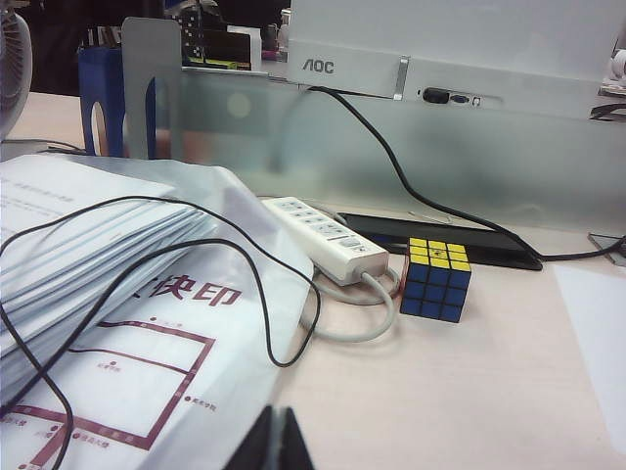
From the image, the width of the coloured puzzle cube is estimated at 58mm.
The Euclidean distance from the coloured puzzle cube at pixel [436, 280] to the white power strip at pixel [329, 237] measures 126mm.
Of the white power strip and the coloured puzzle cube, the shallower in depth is the coloured puzzle cube.
